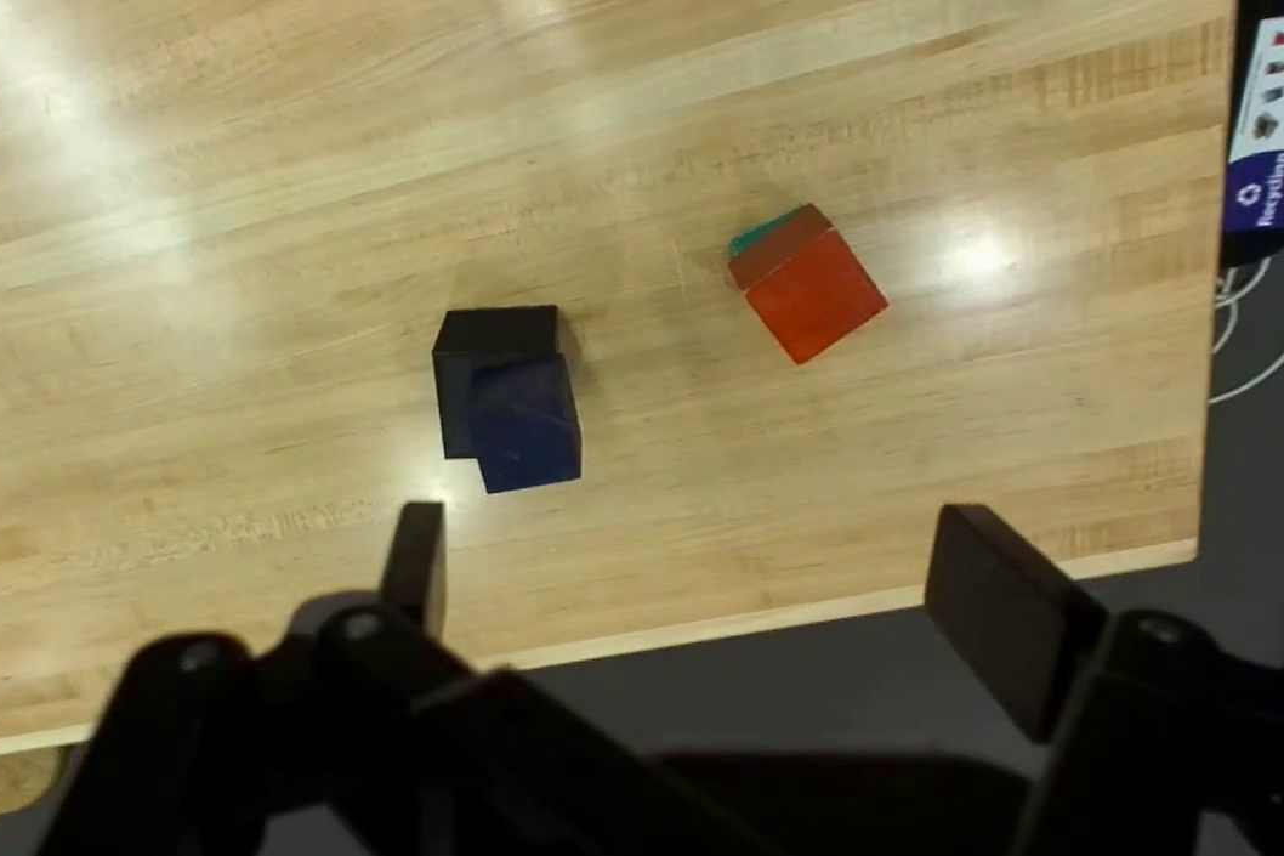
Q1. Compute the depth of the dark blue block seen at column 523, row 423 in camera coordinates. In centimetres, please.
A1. 43.0

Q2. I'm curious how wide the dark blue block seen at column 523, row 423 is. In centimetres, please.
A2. 5.2

